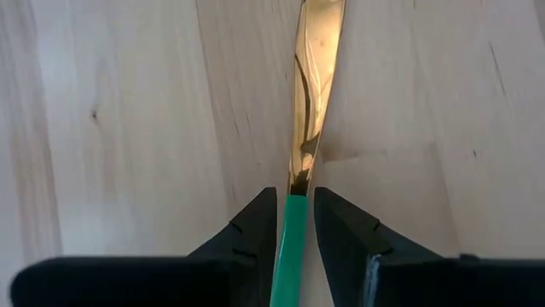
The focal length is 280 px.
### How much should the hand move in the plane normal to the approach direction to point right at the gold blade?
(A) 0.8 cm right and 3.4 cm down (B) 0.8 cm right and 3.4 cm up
B

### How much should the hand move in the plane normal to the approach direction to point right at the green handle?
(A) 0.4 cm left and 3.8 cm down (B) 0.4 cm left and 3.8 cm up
A

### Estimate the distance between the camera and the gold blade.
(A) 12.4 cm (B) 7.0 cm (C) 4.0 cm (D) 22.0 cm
A

